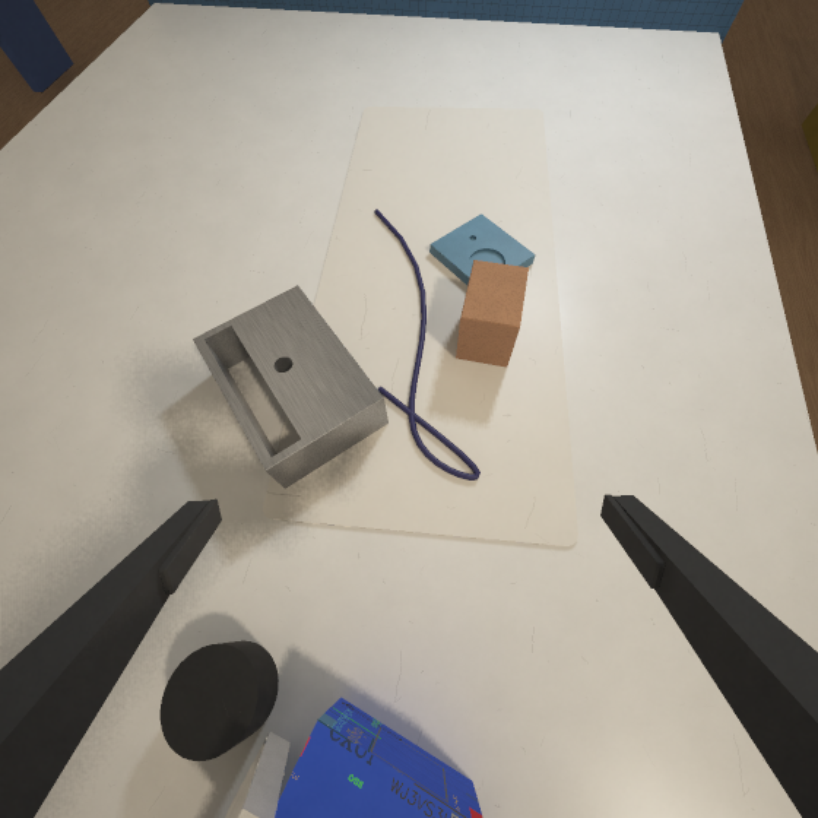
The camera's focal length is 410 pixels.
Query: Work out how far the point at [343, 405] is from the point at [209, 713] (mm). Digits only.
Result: 199
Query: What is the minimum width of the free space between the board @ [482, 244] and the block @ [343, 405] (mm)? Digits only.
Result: 143
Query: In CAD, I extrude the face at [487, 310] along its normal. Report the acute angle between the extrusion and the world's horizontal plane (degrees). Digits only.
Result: 90
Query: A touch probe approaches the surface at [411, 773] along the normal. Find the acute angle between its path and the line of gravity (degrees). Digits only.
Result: 89
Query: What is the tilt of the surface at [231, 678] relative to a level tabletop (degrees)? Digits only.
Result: 0
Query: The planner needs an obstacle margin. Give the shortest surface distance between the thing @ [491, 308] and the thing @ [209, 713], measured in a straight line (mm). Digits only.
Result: 266
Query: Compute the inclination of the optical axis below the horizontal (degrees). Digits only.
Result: 63
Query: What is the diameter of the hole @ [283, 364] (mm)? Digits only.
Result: 15
